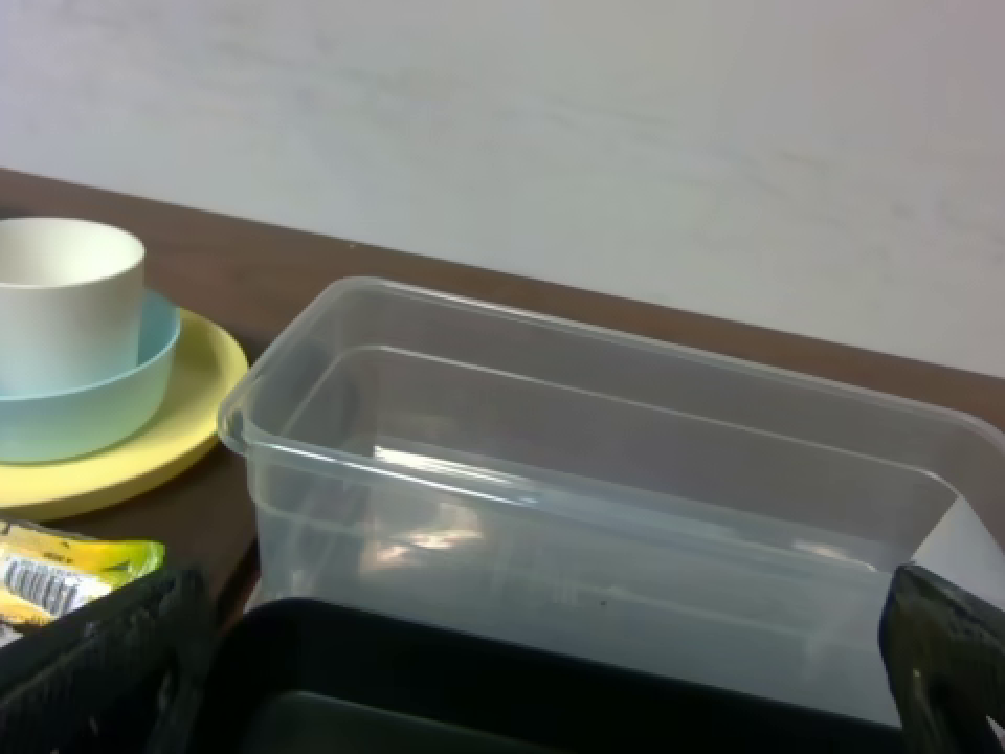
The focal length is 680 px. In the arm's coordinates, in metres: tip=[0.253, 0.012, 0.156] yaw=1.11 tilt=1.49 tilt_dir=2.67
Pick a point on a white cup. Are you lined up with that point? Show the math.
White cup: at (63, 317)
Going straight down, the gripper lands: below the image
Error right in the image ~ -0.195 m
Error up in the image ~ 0.196 m
Image right, in the arm's axes = (cos(yaw), sin(yaw)) = (cos(1.11), sin(1.11)) = (0.445, 0.896)
Image up, in the arm's axes = (-sin(yaw), cos(yaw)) = (-0.896, 0.445)
Move = error right * image right + error up * image up = -0.195 * (0.445, 0.896) + 0.196 * (-0.896, 0.445) = (-0.262, -0.088) m
Goal = tip + move = (0.253, 0.012) + (-0.262, -0.088) = (-0.009, -0.076) m
Distance to move = sqrt((-0.262)**2 + (-0.088)**2) = 0.276 m
Lined up (within 0.02 m)? 0.276 >= 0.02, so no
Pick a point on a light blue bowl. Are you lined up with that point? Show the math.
Light blue bowl: at (57, 426)
Going straight down, the gripper lands: below the image
Error right in the image ~ -0.196 m
Error up in the image ~ 0.179 m
Image right, in the arm's axes = (cos(yaw), sin(yaw)) = (cos(1.11), sin(1.11)) = (0.445, 0.896)
Image up, in the arm's axes = (-sin(yaw), cos(yaw)) = (-0.896, 0.445)
Move = error right * image right + error up * image up = -0.196 * (0.445, 0.896) + 0.179 * (-0.896, 0.445) = (-0.248, -0.096) m
Goal = tip + move = (0.253, 0.012) + (-0.248, -0.096) = (0.005, -0.084) m
Distance to move = sqrt((-0.248)**2 + (-0.096)**2) = 0.266 m
Lined up (within 0.02 m)? 0.266 >= 0.02, so no
